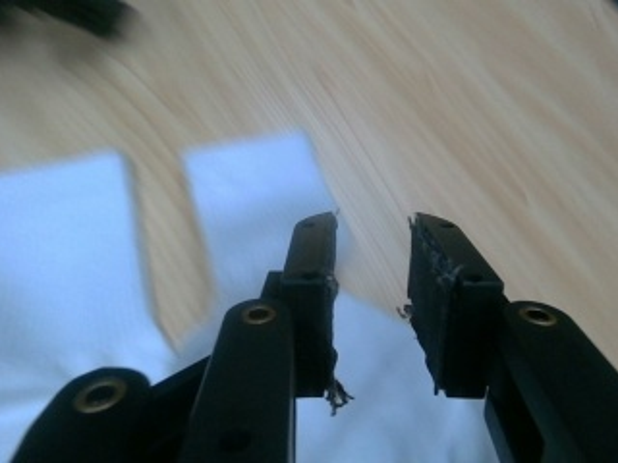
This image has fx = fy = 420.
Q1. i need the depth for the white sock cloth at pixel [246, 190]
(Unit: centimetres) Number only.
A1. 22.9

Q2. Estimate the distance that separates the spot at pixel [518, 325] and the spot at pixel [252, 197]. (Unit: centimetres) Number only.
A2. 17.7

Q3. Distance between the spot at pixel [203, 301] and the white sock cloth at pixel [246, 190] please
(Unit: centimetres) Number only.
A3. 6.4

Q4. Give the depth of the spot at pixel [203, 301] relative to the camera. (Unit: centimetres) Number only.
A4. 20.6

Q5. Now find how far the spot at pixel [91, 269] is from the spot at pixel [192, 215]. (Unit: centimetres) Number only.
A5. 5.3

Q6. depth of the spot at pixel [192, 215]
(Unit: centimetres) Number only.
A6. 22.1

